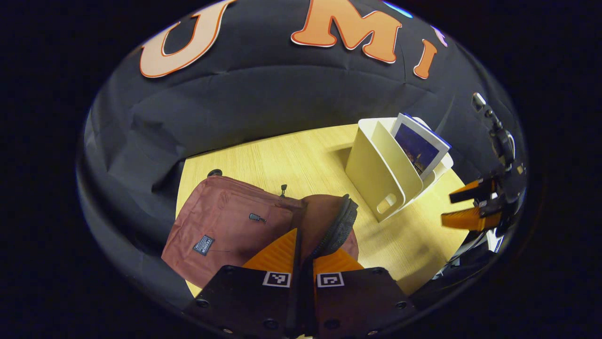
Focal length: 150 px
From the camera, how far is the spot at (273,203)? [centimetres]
~34.3 centimetres

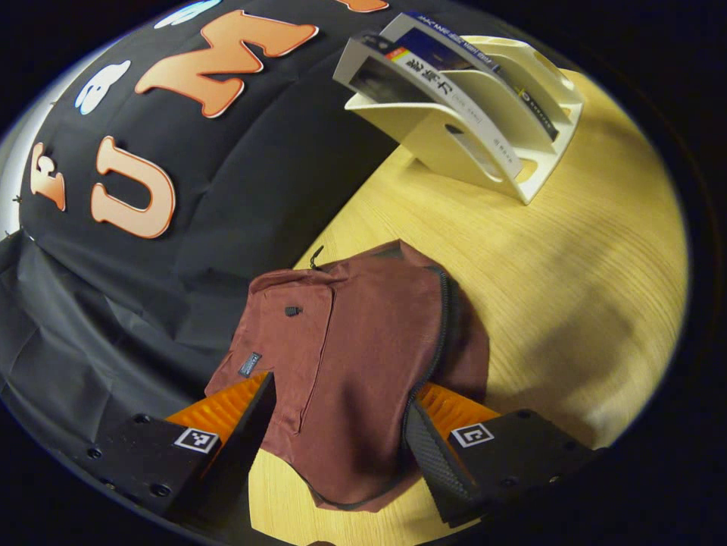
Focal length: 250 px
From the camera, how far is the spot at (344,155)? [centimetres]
~41.9 centimetres

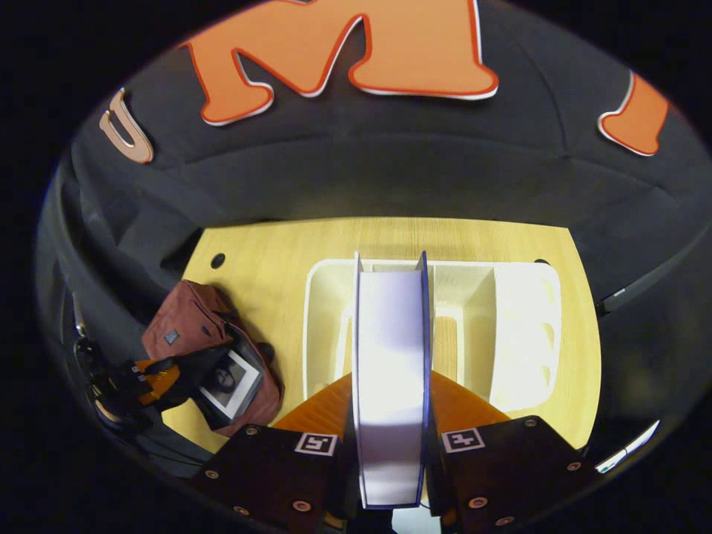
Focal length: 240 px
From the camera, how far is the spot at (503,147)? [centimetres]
~22.7 centimetres

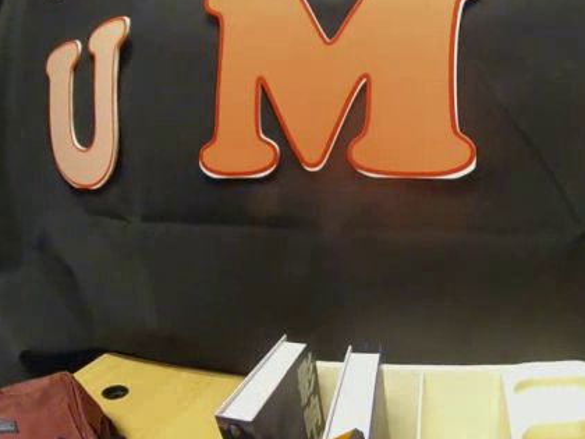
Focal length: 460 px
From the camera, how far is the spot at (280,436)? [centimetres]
~30.7 centimetres

